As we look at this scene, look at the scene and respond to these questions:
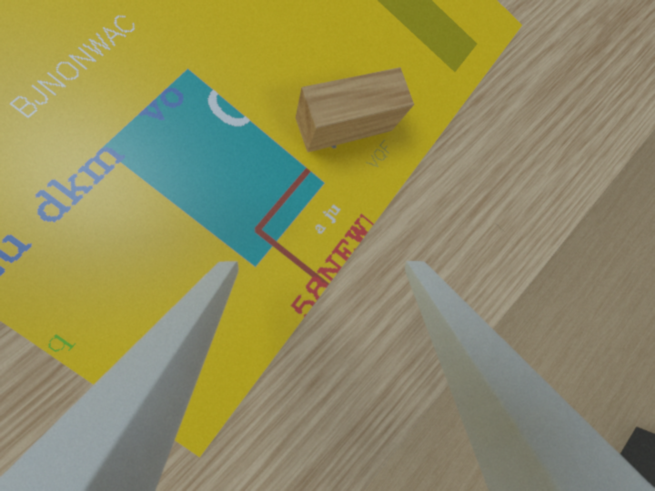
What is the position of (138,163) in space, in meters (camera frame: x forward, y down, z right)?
(0.159, -0.044, -0.100)

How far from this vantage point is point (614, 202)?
1.110 metres

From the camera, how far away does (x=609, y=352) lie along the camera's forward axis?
1030mm

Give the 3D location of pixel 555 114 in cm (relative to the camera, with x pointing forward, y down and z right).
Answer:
(22.5, -9.9, 17.1)

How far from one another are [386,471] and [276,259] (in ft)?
3.021

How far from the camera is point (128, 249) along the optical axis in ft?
0.504

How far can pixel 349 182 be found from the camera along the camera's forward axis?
18.3cm

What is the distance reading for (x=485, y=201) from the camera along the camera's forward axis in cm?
20.4

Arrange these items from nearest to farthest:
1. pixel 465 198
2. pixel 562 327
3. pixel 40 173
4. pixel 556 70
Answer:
1. pixel 40 173
2. pixel 465 198
3. pixel 556 70
4. pixel 562 327

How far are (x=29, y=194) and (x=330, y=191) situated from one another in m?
0.151

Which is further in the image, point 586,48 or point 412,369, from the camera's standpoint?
point 586,48

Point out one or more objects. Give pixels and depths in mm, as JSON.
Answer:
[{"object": "block", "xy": [352, 108], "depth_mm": 155}]

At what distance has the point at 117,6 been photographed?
0.166 meters

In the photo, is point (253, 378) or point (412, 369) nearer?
point (253, 378)

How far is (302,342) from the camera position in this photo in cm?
16.8

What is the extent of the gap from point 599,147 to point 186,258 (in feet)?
0.996

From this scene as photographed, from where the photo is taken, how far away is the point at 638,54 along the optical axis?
0.252 meters

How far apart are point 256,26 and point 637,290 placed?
1501 mm
